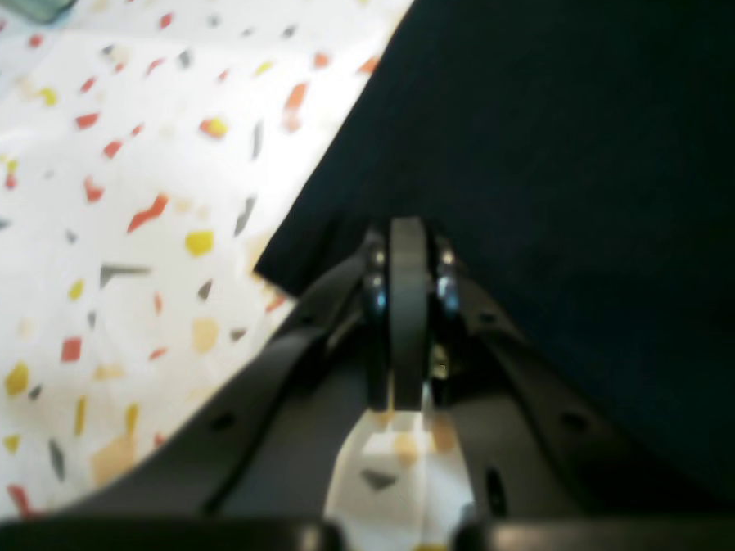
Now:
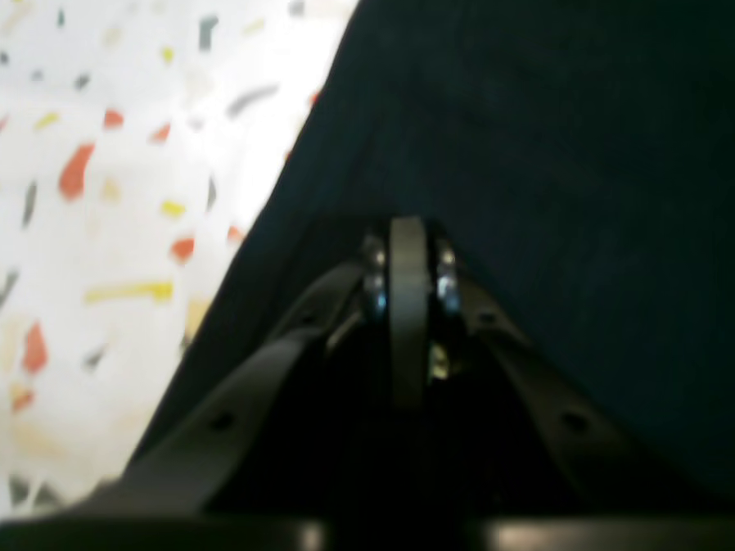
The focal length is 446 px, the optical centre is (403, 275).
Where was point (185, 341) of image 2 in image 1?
hidden
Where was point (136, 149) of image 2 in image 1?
[346, 81]
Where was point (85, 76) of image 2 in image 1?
[288, 24]
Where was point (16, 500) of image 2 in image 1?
hidden
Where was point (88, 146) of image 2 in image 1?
[300, 84]
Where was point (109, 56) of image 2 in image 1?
[308, 4]
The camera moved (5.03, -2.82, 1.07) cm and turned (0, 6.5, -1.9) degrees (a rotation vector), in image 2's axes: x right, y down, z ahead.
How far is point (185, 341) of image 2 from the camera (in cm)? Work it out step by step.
Same point in image 1: hidden, so can't triangulate
Depth by eye ≈ 12.4 cm
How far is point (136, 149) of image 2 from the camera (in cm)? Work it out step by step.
Same point in image 1: (346, 81)
Lens distortion: small
Without the rotation = (346, 81) rotated by (0, -6.5, 1.9) degrees = (300, 74)
Shift in x = 300 - 136 = 164 px
Pixels from centre = 300 - 403 = -103 px
Depth = (focal length × move right - pixels from centre × move ahead) / shift = (446 × 5.03 - (-103) × 1.07) / 164 = (2243.38 - (-110.21)) / 164 = 2353.59 / 164 = 14.4 cm
